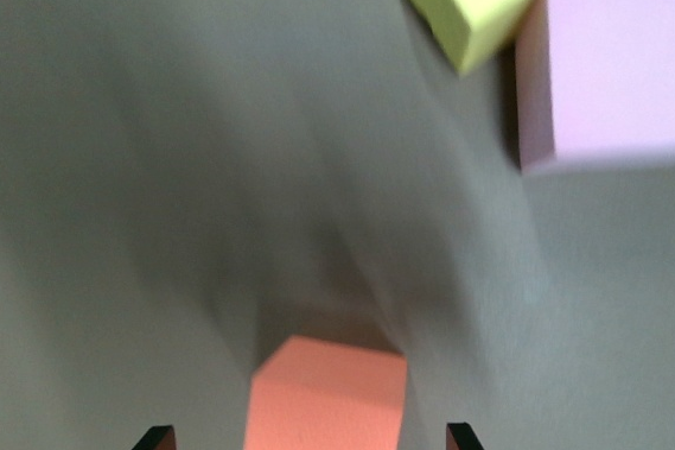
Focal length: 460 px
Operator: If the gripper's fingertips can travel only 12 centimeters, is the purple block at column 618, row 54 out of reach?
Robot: yes
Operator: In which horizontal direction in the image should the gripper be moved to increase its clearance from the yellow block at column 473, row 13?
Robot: left
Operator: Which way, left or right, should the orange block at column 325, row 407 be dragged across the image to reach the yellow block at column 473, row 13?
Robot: right
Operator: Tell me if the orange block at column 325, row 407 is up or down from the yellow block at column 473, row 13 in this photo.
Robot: down
